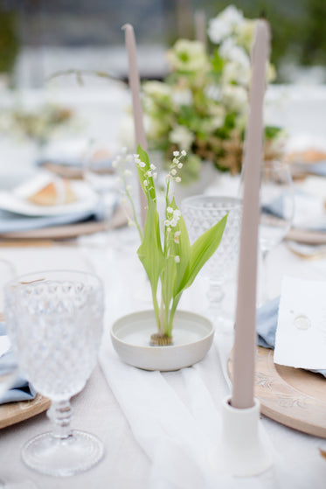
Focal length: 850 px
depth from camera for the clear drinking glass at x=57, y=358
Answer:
66.6 cm
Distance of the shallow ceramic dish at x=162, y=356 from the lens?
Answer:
80.4 cm
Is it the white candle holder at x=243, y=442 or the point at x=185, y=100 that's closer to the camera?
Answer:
the white candle holder at x=243, y=442
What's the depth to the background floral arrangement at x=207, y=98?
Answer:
144.1 cm
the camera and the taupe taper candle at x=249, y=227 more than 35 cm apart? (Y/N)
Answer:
Y
